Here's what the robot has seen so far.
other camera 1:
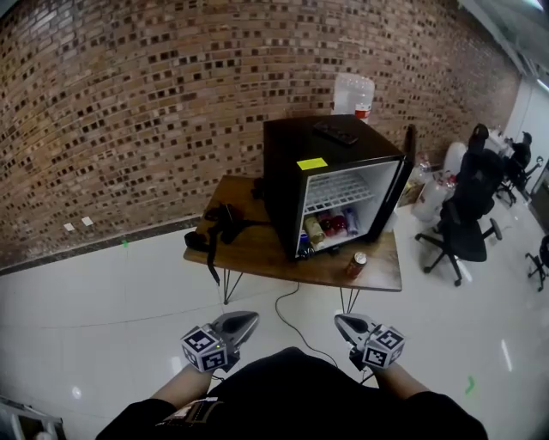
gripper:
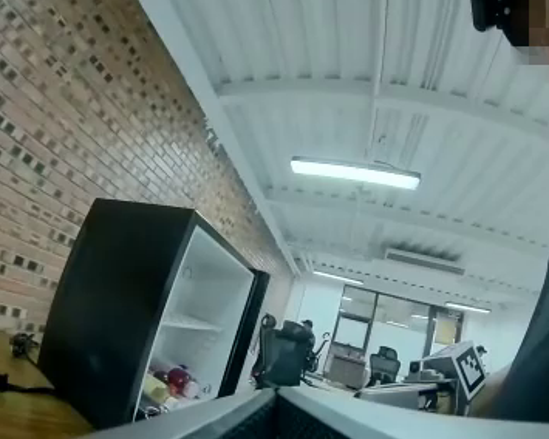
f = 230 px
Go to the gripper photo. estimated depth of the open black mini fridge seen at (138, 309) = 384 mm
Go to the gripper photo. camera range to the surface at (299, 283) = 4804 mm
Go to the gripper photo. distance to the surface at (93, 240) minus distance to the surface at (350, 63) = -1282 mm
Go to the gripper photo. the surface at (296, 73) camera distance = 2025 mm
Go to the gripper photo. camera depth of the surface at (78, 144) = 1076 mm
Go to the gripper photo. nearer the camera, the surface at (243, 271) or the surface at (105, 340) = the surface at (105, 340)
